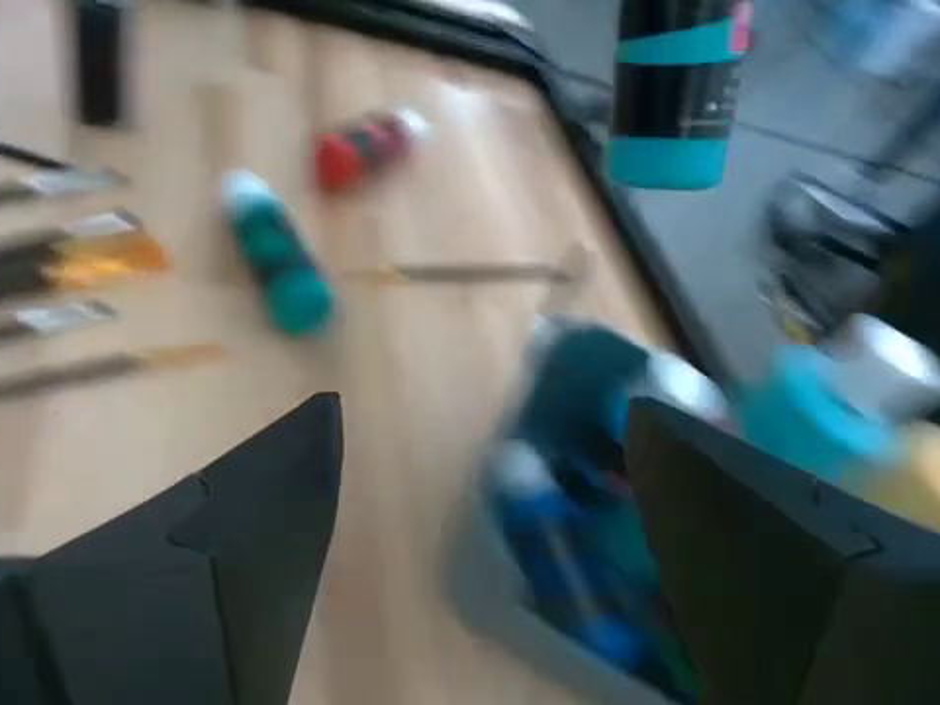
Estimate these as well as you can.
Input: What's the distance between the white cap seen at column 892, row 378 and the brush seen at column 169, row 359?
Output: 11.6 inches
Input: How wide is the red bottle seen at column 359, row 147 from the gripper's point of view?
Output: 1.3 inches
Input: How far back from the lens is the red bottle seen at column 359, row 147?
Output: 16.3 inches
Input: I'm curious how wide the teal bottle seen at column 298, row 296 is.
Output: 1.3 inches
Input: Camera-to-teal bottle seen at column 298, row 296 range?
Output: 12.5 inches
